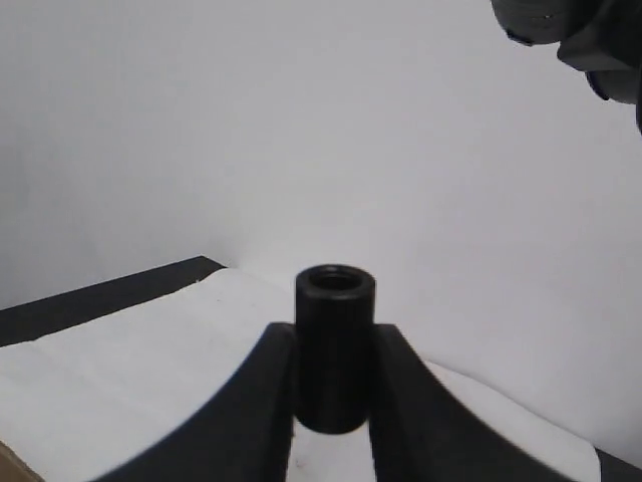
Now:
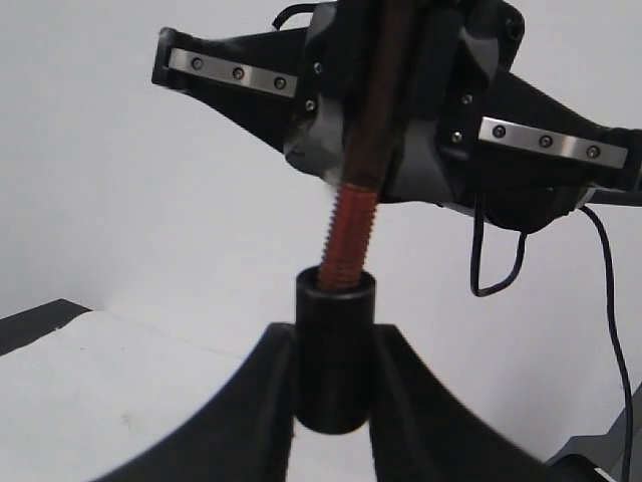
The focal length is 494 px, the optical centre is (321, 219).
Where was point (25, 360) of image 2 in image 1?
[170, 306]
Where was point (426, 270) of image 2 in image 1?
[574, 247]
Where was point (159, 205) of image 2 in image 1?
[290, 169]
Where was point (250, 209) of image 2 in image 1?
[377, 175]
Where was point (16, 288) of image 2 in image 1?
[164, 244]
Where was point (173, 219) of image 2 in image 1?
[301, 184]
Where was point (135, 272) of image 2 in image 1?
[266, 234]
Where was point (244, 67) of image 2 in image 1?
moved
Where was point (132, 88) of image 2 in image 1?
[269, 54]
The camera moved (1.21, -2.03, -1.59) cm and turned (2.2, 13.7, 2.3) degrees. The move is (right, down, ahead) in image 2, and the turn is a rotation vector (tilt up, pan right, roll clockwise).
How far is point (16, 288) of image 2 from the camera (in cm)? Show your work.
In image 1: (164, 244)
Lens distortion: small
Corrected for the turn = (164, 244) rotated by (-2.2, -13.7, -2.3) degrees = (21, 277)
Shift in y = 277 - 288 = -11 px
Pixels from centre = 277 - 219 = 58 px
Depth = (focal length · move down - pixels from centre · move ahead) / shift = (494 · (-2.03) - 58 · (-1.59)) / (-11) = (-1002.82 - (-92.22)) / (-11) = -910.6 / (-11) = 82.8 cm
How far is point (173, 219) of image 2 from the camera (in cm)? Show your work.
In image 1: (301, 184)
Lens distortion: small
Corrected for the turn = (301, 184) rotated by (-2.2, -13.7, -2.3) degrees = (178, 205)
Shift in y = 205 - 219 = -14 px
Pixels from centre = 205 - 219 = -14 px
Depth = (focal length · move down - pixels from centre · move ahead) / shift = (494 · (-2.03) - (-14) · (-1.59)) / (-14) = (-1002.82 - 22.26) / (-14) = -1025.08 / (-14) = 73.2 cm
